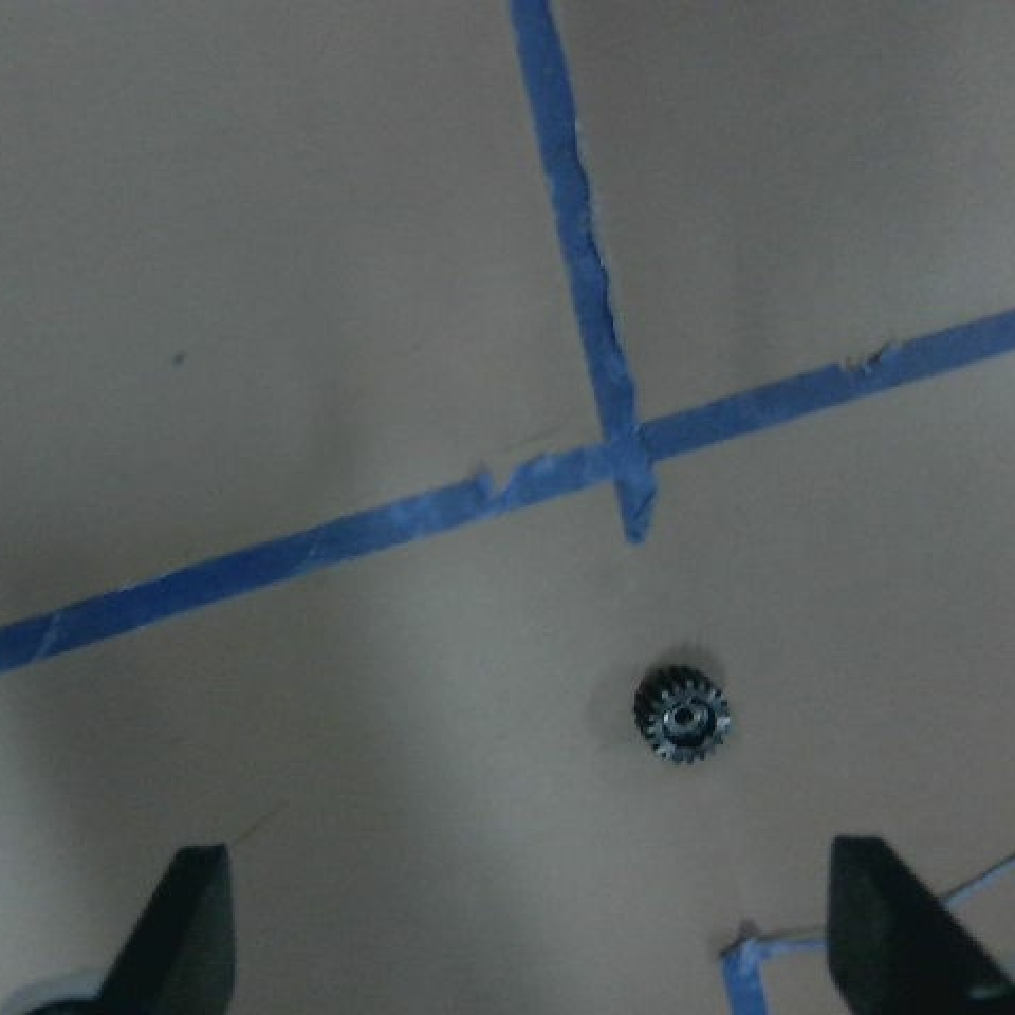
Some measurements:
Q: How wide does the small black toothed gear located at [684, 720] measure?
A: around 0.024 metres
